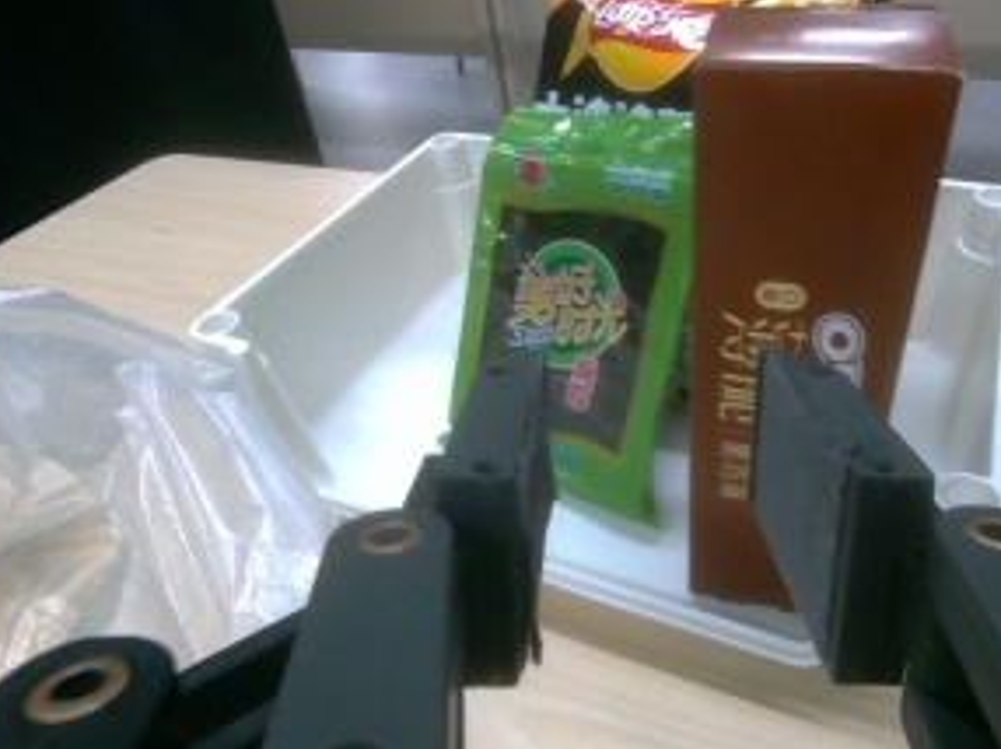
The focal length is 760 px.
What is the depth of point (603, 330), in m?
0.293
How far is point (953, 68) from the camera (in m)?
0.147
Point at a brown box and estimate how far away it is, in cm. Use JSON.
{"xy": [824, 239], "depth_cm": 17.4}
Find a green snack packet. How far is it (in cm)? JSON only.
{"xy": [586, 344], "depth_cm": 29.8}
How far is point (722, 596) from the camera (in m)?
0.269
